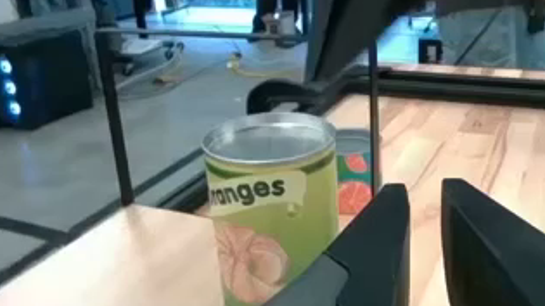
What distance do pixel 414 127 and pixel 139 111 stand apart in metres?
3.209

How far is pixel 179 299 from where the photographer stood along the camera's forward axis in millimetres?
337

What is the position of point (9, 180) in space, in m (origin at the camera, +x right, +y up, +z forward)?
(-1.219, -0.121, 2.906)

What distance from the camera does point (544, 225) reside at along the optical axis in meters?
0.436

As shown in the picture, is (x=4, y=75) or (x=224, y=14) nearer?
(x=4, y=75)

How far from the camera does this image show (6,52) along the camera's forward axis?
3404mm

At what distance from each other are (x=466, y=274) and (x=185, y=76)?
4287mm

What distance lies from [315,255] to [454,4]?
5.54 inches

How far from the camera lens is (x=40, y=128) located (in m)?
3.574

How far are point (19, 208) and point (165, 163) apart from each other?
2.101 ft

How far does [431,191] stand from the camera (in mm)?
514

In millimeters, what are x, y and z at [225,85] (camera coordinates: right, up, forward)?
(-312, 482, 4053)

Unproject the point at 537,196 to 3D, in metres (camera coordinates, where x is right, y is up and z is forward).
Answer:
(0.240, -0.040, 0.481)

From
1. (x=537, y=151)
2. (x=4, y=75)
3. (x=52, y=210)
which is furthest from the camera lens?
(x=4, y=75)

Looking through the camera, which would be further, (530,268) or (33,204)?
(33,204)

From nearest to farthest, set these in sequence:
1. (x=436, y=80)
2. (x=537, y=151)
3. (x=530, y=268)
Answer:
(x=530, y=268), (x=537, y=151), (x=436, y=80)

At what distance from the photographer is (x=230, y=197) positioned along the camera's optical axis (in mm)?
272

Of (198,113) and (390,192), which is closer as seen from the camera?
(390,192)

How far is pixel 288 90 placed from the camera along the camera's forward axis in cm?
72.1

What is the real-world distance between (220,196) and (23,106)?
3543mm

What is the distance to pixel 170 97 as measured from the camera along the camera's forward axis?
3908 millimetres

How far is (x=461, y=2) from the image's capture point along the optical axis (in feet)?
0.799

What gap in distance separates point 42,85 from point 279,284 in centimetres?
357.2
